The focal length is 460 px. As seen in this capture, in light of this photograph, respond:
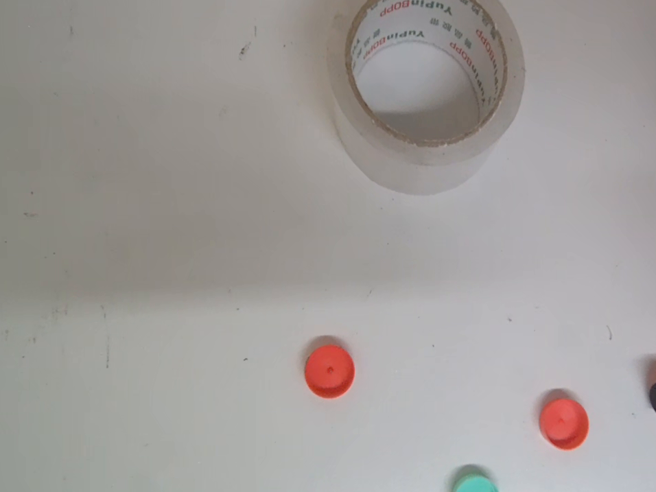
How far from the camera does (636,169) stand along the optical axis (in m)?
0.26

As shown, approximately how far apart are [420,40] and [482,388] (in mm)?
192

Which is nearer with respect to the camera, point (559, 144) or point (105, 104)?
point (559, 144)

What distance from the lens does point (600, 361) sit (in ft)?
0.78

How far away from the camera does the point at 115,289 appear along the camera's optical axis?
265 mm

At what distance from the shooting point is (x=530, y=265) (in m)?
0.25

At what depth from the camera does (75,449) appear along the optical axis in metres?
0.25

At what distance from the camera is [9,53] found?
29.3 centimetres

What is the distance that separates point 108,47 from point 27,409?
0.607ft

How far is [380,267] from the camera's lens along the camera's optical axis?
25.6 cm

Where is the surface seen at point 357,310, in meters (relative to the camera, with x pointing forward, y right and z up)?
(0.253, 0.018, -0.034)

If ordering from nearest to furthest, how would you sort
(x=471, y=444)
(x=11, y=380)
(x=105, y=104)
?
(x=471, y=444), (x=11, y=380), (x=105, y=104)

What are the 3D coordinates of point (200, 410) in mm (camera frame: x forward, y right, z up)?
(250, -64, -82)

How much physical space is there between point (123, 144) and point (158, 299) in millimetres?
82

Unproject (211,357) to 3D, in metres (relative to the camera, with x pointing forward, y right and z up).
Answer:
(0.255, -0.059, -0.057)

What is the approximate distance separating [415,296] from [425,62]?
13.0cm

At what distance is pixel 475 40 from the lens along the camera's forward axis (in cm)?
24.8

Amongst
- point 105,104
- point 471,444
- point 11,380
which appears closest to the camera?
point 471,444

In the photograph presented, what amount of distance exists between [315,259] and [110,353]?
0.12m

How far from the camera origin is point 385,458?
0.779 ft

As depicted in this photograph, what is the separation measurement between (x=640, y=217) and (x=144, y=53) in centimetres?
29.8

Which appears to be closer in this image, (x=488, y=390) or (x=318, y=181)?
(x=488, y=390)

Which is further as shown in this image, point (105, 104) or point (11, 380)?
point (105, 104)
